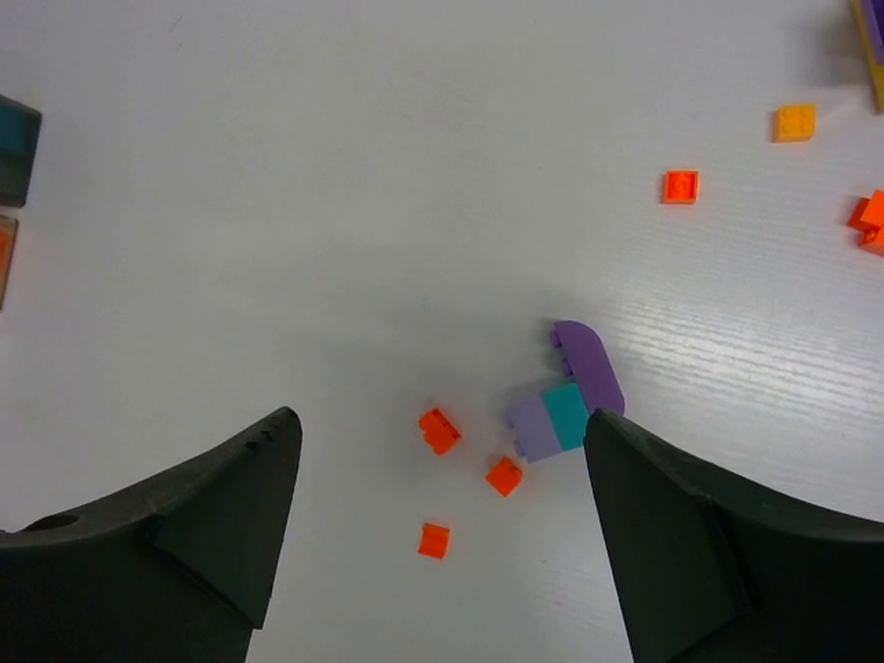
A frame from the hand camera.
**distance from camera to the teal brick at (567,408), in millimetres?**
276

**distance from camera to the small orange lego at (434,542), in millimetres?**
321

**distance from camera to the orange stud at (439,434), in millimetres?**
310

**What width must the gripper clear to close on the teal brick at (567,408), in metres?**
0.018

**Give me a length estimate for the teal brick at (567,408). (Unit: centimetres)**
3.1

